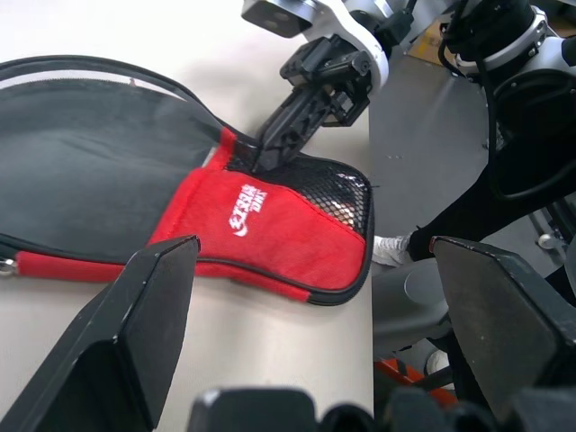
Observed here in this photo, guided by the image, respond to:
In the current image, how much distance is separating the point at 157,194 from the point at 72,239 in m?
0.05

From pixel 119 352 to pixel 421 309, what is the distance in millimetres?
402

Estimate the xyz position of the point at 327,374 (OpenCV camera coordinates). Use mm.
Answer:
(21, 85, 191)

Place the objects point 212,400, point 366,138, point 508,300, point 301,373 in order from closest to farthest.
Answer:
point 212,400 → point 508,300 → point 301,373 → point 366,138

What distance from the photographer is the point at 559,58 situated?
261 millimetres

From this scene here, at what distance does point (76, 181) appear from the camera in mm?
210

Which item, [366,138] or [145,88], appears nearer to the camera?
[145,88]

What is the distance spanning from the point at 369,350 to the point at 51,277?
0.17 meters

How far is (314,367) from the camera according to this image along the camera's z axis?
7.52 inches

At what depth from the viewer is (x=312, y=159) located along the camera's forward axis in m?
0.27

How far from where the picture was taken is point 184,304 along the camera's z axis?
90 mm

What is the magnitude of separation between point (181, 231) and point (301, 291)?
0.253ft

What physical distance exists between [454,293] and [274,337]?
124 mm

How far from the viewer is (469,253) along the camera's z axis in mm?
86

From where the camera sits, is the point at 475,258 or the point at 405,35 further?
the point at 405,35

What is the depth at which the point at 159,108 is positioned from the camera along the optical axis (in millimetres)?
260

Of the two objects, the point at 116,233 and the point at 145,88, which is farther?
the point at 145,88

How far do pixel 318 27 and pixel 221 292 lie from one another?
0.19 metres

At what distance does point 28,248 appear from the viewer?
17.4 cm

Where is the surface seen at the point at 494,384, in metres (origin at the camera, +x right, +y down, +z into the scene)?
(0.043, 0.035, 0.073)

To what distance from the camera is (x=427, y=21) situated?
0.26 metres

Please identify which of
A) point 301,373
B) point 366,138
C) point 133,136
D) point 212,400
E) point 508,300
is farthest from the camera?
point 366,138

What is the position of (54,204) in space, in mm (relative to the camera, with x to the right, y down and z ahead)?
(-130, -7, 196)
